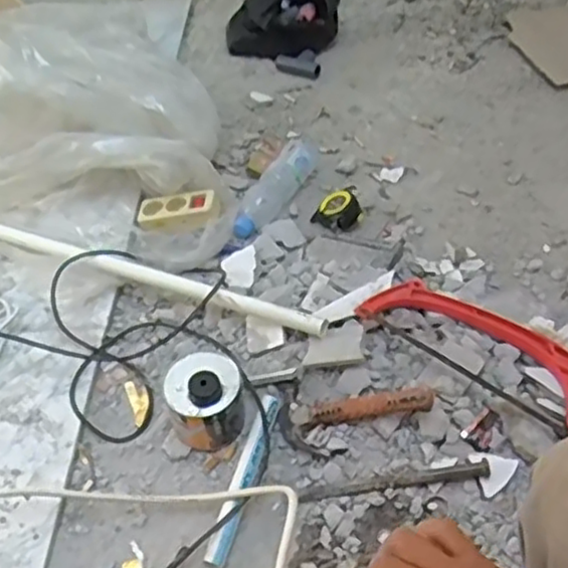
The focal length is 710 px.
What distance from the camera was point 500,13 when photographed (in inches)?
64.94

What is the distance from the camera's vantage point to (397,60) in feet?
5.086

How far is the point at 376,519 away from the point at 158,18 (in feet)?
4.434

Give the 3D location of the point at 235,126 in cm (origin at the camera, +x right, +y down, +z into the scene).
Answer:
(-9.8, -32.0, 144.7)

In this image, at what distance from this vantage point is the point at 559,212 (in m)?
1.177

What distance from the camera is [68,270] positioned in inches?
44.20

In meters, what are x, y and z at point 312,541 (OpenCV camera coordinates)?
(0.034, 0.307, 0.849)

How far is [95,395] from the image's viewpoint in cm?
101.1

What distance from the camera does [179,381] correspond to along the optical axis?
90.4 centimetres

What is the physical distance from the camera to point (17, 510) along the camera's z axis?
2.909ft

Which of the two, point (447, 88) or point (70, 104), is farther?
point (447, 88)

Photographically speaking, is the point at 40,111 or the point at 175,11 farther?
the point at 175,11

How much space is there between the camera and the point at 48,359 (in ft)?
3.452

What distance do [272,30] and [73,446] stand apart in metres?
1.003

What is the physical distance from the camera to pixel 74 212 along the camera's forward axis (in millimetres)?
1237

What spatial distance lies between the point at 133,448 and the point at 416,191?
65.1cm

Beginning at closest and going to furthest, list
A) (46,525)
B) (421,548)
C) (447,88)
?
(421,548) → (46,525) → (447,88)

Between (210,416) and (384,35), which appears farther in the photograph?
(384,35)

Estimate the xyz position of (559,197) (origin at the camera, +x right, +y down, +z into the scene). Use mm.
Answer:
(470, -147, 1203)

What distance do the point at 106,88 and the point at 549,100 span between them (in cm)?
85.5

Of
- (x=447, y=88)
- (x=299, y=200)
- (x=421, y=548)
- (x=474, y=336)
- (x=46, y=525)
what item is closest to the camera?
(x=421, y=548)

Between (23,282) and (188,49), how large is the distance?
790mm

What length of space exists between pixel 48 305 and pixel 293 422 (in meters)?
0.449
